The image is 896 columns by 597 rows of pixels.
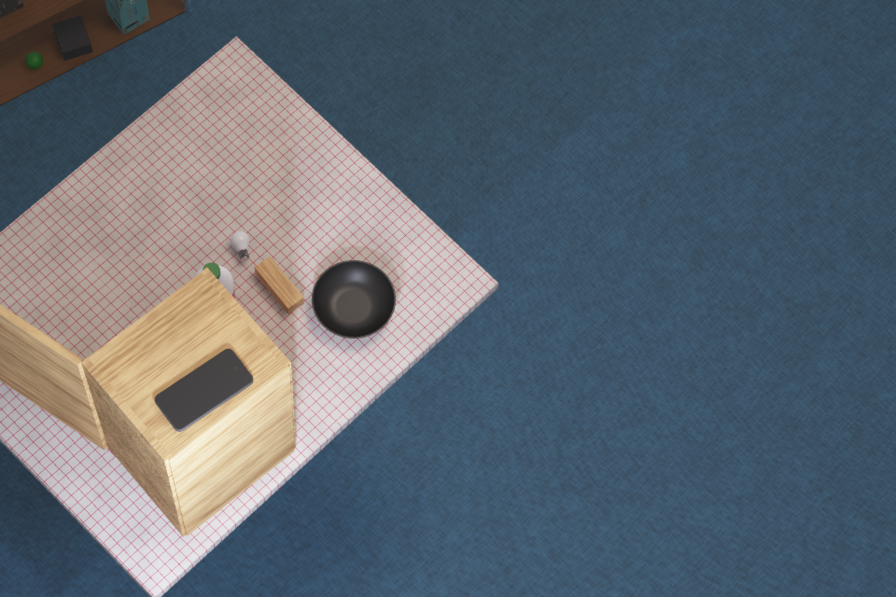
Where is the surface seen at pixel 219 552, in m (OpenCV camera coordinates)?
(-0.478, 0.533, 4.726)

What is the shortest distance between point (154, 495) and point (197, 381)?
1.277 ft

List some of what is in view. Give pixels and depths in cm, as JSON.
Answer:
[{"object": "bulb", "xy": [241, 244], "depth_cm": 398.1}, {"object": "phone", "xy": [203, 390], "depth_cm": 344.9}]

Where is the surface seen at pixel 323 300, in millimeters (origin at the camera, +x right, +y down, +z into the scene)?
(-219, 4, 3965)

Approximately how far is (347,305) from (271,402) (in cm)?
45.6

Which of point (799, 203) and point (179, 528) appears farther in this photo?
point (799, 203)

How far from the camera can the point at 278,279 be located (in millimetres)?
3958

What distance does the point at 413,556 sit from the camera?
4.741 metres

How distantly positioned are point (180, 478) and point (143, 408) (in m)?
0.149

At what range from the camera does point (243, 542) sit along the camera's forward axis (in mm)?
4736

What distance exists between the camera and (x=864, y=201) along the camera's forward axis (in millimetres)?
5091

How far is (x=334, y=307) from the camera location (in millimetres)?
3972

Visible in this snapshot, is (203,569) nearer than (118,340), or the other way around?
(118,340)

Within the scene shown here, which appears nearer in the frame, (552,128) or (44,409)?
(44,409)

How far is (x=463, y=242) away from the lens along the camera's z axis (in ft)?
16.439

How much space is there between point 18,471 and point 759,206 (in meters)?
1.735

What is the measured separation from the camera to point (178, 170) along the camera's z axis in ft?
13.321

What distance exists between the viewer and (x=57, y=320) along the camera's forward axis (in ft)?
12.940
